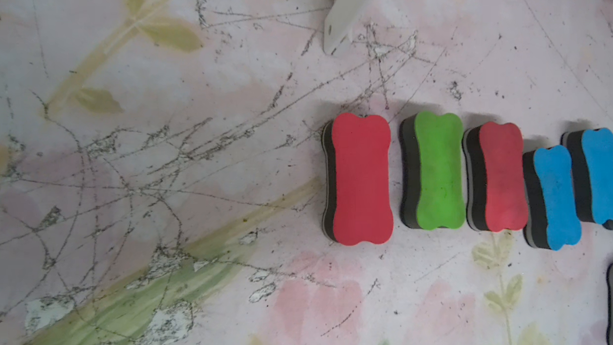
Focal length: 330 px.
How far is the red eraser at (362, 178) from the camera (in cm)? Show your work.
Real size ≈ 3.6 cm
Endpoints: (327, 179), (388, 178)
Apparent size = sqrt((388 - 327)^2 + (179 - 178)^2) = 61 px
Depth = focal length * real size / apparent size = 330 * 3.6 / 61 = 19.5 cm
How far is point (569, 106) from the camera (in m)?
0.286
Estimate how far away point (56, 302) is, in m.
0.158
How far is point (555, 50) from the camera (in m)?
0.284
